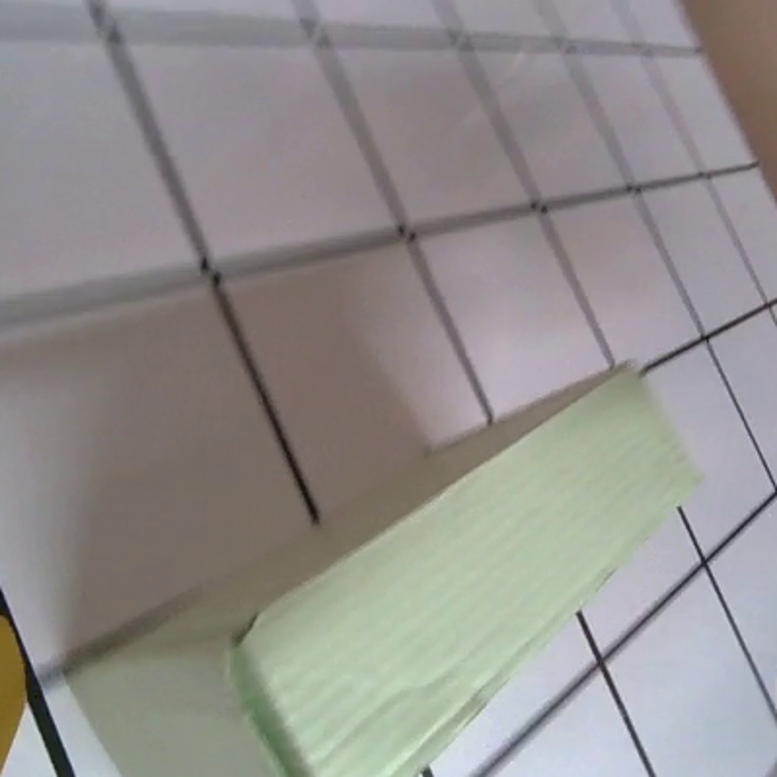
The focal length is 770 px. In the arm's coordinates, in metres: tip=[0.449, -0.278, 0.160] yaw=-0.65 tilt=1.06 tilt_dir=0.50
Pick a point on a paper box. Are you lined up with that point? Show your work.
Paper box: pixel (279, 709)
Going straight down, the gripper lands at: (210, 687)
Gap right in the picture ≈ 0.009 m
Gap up in the picture ≈ -0.003 m
Picture right, in the arm's axes = (cos(yaw), sin(yaw)) = (cos(-0.65), sin(-0.65)) = (0.796, -0.605)
Picture up, in the arm's axes = (-sin(yaw), cos(yaw)) = (0.605, 0.796)
Move = gap right × picture right + gap up × picture up = 0.009 × (0.796, -0.605) + (-0.003) × (0.605, 0.796) = (0.005, -0.008) m
Target = tip + move = (0.449, -0.278) + (0.005, -0.008) = (0.454, -0.286) m
Length of the move = √(0.005² + (-0.008)²) = 0.009 m
Lined up (within 0.02 m)? 0.009 < 0.02, so yes
